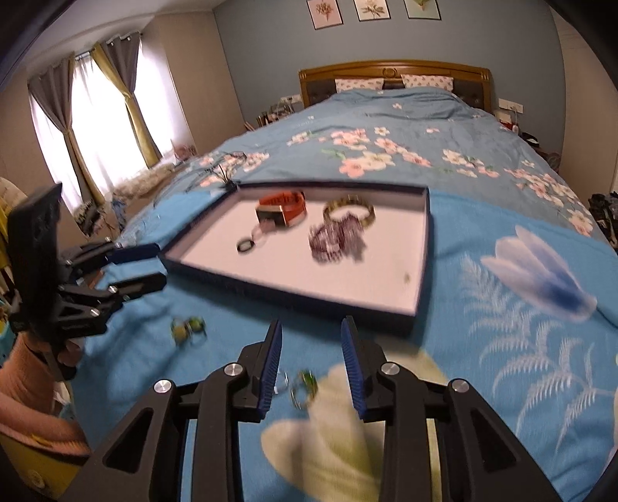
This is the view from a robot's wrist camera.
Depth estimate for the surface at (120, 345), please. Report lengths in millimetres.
Along the camera's viewing axis, the surface at (120, 345) is 197 millimetres out.
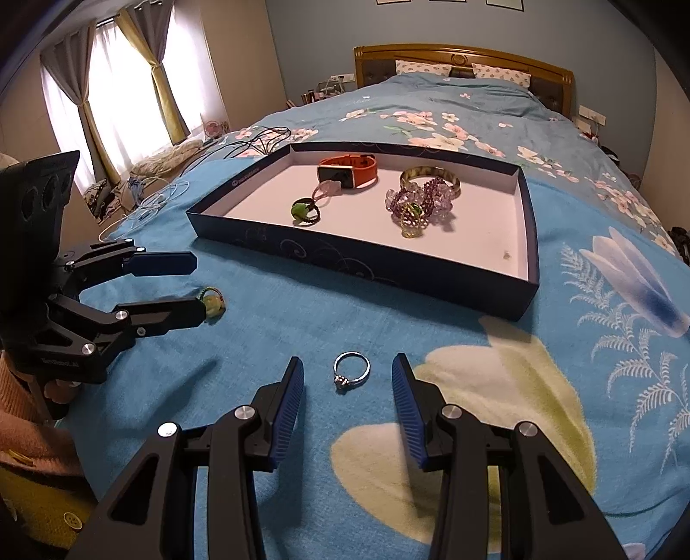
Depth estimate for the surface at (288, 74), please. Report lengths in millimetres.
Along the camera's viewing axis, the surface at (288, 74) is 2008 millimetres out.
